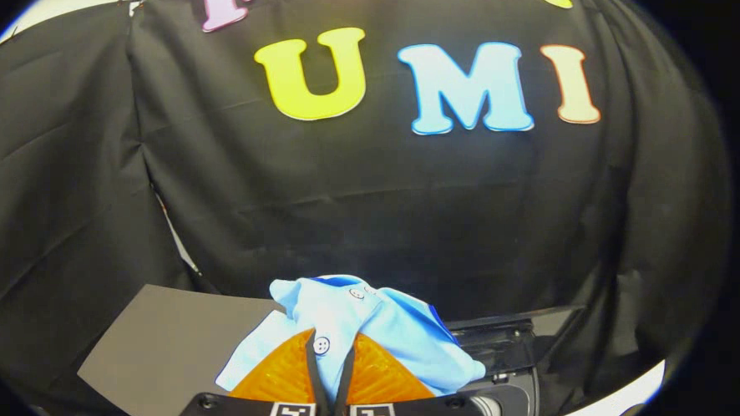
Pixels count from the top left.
Input: Depth of the flat dark board located at (164, 344) from the viewer? Measure in centimeters. Format: JSON
Output: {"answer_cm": 27.9}
Input: What's the distance from my viewpoint to the spot at pixel (256, 262)? Measure in centimeters. Format: JSON
Output: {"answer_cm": 95.8}
Input: Please tell me the depth of the spot at pixel (393, 222) as seen from the camera. Measure in centimeters. Format: JSON
Output: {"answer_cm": 88.3}
Input: Determine the distance from the flat dark board located at (164, 344) to the spot at pixel (542, 200). Measure in centimeters. Format: JSON
Output: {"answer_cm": 102.6}
